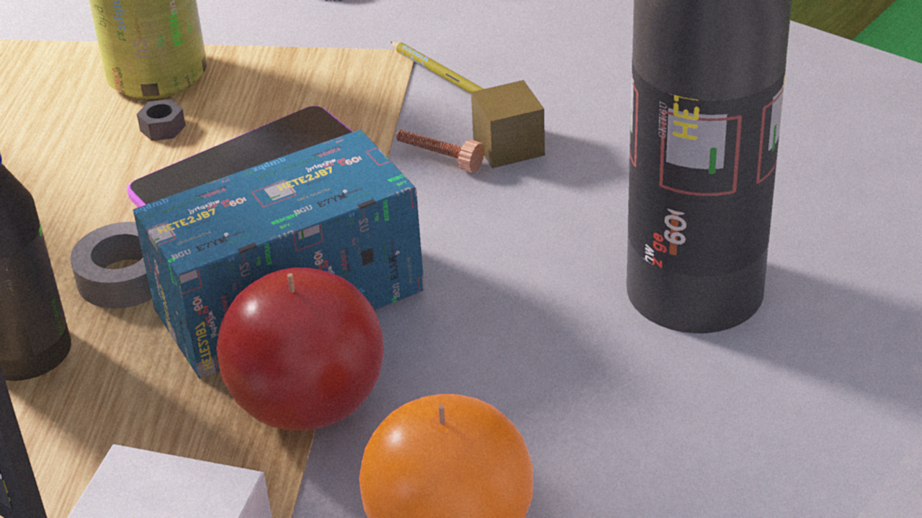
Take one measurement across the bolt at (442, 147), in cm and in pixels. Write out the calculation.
True size ≈ 5.9 cm
Edge pixels: (396, 134), (483, 159)
Apparent size = sqrt((483 - 396)^2 + (159 - 134)^2) = 91 px
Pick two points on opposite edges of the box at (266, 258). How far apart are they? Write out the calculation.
True size ≈ 15.4 cm
Edge pixels: (152, 299), (417, 206)
Apparent size = sqrt((417 - 152)^2 + (299 - 206)^2) = 281 px
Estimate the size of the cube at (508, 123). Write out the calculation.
True size ≈ 4.9 cm
Edge pixels: (499, 85), (517, 162)
Apparent size = sqrt((517 - 499)^2 + (162 - 85)^2) = 79 px
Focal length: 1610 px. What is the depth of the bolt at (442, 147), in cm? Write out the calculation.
Depth = focal length * true size / apparent size = 1610 * 5.9 / 91 = 104.4 cm
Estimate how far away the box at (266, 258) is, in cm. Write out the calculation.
Depth = focal length * true size / apparent size = 1610 * 15.4 / 281 = 88.2 cm
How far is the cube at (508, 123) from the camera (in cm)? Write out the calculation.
Depth = focal length * true size / apparent size = 1610 * 4.9 / 79 = 99.9 cm
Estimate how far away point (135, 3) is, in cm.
101.6
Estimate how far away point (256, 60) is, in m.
1.101
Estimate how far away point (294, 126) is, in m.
1.021
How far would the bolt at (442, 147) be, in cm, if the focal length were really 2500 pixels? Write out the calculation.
Depth = focal length * true size / apparent size = 2500 * 5.9 / 91 = 162.1 cm
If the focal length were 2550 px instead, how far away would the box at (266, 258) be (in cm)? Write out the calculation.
Depth = focal length * true size / apparent size = 2550 * 15.4 / 281 = 139.8 cm
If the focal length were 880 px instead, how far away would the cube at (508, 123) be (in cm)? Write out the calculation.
Depth = focal length * true size / apparent size = 880 * 4.9 / 79 = 54.6 cm
